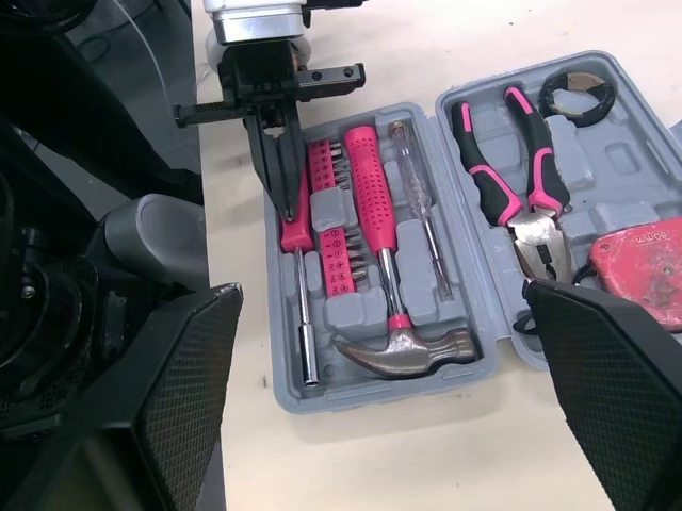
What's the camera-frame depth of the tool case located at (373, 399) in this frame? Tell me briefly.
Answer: I'd estimate 8.6 in.
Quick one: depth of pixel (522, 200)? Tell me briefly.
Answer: That's 9.9 in.
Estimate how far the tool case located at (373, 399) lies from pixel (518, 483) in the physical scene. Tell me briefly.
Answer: 3.2 in or so.
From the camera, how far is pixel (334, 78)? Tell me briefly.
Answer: Pixel (334, 78) sits about 9.9 in away.
